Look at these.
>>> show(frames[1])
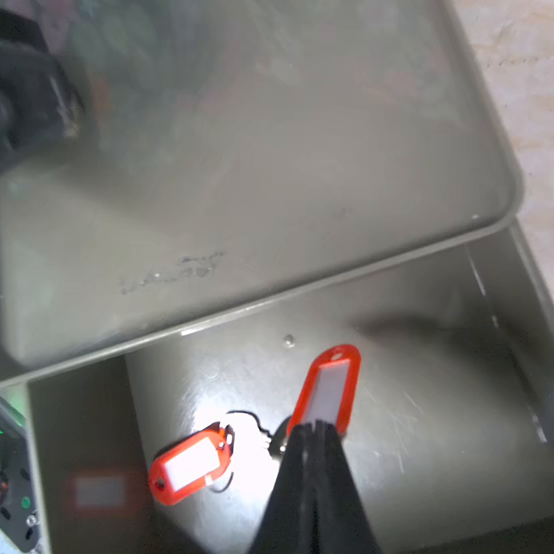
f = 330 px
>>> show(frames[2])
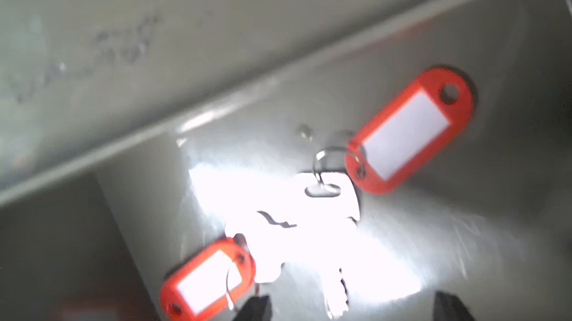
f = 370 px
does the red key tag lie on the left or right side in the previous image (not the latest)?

left

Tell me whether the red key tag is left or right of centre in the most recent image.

right

